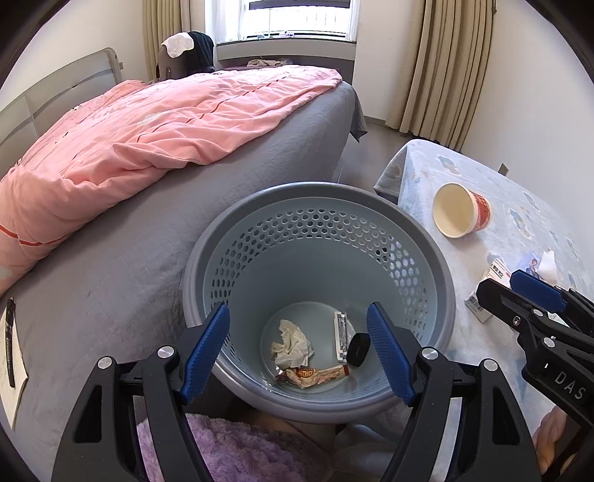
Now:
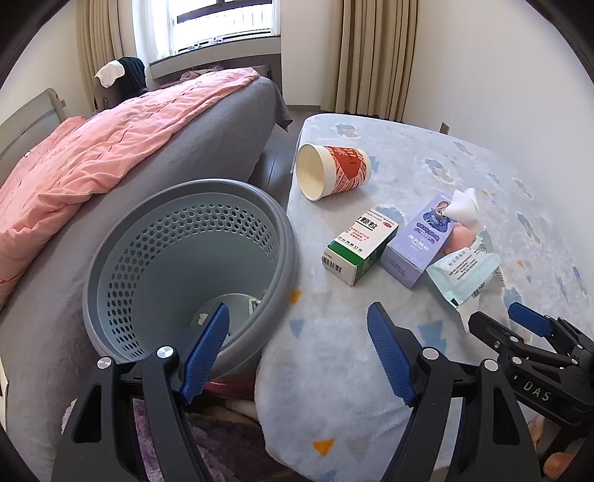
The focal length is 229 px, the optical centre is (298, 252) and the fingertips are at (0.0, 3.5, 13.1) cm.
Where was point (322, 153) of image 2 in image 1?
[472, 199]
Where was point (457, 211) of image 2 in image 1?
[545, 271]
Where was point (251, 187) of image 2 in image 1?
[397, 208]
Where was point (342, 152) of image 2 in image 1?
[479, 200]
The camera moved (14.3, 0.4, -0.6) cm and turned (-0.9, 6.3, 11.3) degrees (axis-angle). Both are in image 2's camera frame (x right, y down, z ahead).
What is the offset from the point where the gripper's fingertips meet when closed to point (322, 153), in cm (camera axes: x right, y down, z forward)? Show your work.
In image 1: (472, 199)
Lens distortion: too large to triangulate
Depth by eye ~ 23.7 cm
Right of the camera ~ 2.7 cm
Down from the camera ~ -11.1 cm
Offset = (right, down, depth) - fingertips = (2.7, -11.1, 23.7) - (0.0, 3.5, 13.1) = (2.7, -14.6, 10.6) cm
Is that point where the fingertips would close? no
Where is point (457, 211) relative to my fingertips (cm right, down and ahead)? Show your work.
In image 1: (545, 271)
Lens distortion: too large to triangulate
Depth by eye ~ 21.8 cm
Right of the camera ~ 18.7 cm
Down from the camera ~ -4.8 cm
Offset = (right, down, depth) - fingertips = (18.7, -4.8, 21.8) - (0.0, 3.5, 13.1) = (18.7, -8.3, 8.7) cm
Is that point where the fingertips would close? no
